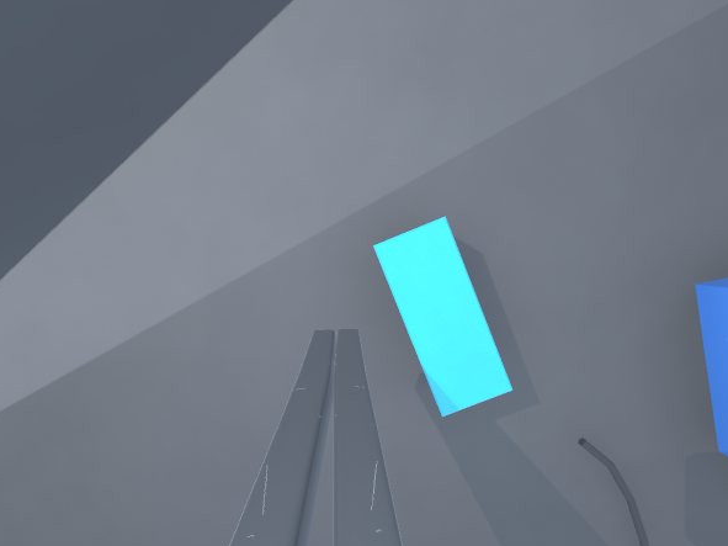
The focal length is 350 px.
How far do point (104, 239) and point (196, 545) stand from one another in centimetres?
16.9

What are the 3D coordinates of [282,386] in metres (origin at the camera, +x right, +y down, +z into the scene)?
(-0.042, 0.059, 0.182)

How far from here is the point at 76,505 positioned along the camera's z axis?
0.624ft

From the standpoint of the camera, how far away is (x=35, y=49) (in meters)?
0.325

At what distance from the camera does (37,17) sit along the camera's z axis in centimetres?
30.7

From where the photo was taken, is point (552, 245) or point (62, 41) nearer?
point (552, 245)

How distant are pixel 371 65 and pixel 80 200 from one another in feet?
1.809

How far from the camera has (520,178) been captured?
0.171 m

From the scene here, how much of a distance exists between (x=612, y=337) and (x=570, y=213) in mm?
66

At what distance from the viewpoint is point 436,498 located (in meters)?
0.183

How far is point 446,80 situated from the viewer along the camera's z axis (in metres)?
0.169

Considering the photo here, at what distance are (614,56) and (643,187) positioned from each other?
6.4cm

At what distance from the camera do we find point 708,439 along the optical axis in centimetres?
17.6

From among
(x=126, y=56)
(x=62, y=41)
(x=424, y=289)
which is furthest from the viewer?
(x=126, y=56)

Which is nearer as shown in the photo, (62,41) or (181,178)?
(181,178)

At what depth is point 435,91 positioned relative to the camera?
0.170m

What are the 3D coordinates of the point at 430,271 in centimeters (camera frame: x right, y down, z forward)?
(2.7, 0.0, 14.0)
